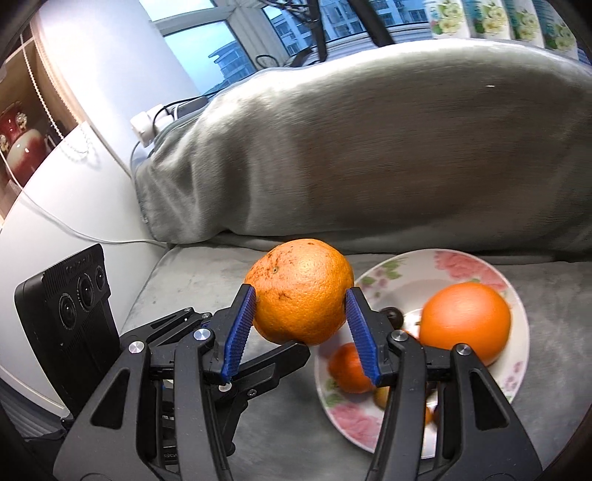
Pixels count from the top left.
The camera is separated from point [284, 305] by 0.114 m.
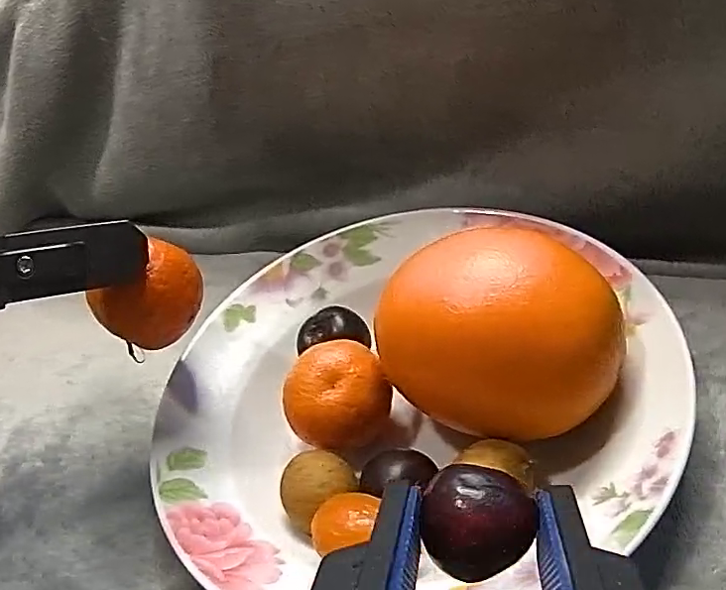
The camera is separated from point [39, 310] by 0.350 m.
